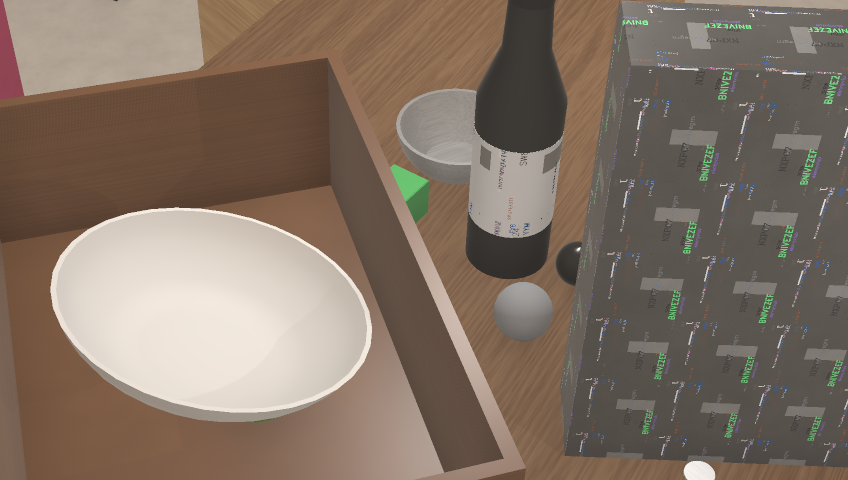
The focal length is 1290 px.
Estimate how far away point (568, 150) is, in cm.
102.8
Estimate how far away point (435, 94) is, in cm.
101.3
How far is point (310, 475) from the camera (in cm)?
78.4
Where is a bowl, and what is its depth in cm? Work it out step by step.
Position in the image: (210, 314)
Endpoints: (51, 293), (370, 338)
Span in the image = sqrt((370 - 51)**2 + (338 - 293)**2) = 322 px
Real span ~ 17.8 cm
Distance from the camera = focal length * real span / span in the image = 1290 * 17.8 / 322 = 71.3 cm
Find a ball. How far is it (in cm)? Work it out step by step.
Position in the image: (523, 311)
Endpoints: (494, 312), (552, 312)
Span in the image = 552 - 494 = 58 px
Real span ~ 3.8 cm
Distance from the camera = focal length * real span / span in the image = 1290 * 3.8 / 58 = 84.5 cm
